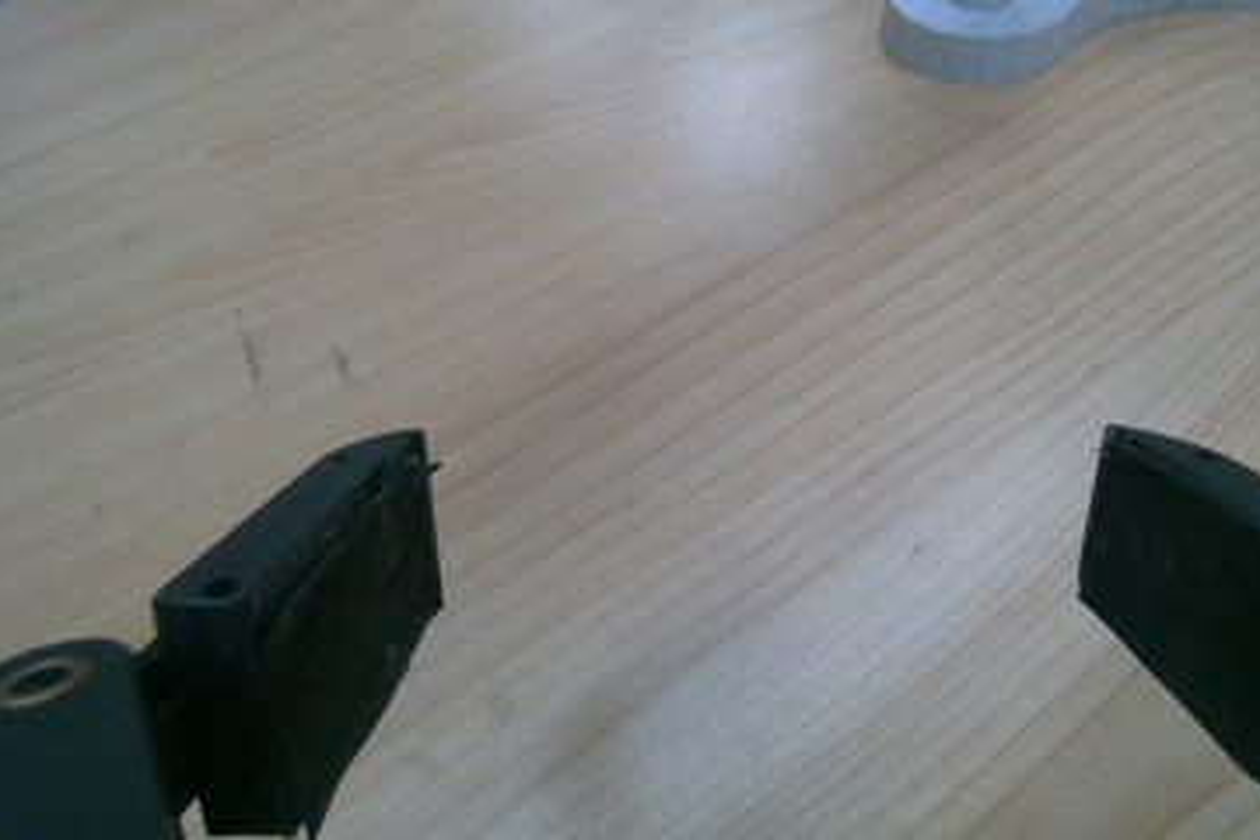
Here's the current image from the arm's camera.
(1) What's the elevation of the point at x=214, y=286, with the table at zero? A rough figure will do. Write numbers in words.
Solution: Zero centimetres
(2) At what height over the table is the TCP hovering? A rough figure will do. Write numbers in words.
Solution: Five centimetres
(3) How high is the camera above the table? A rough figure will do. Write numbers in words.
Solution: Fifteen centimetres
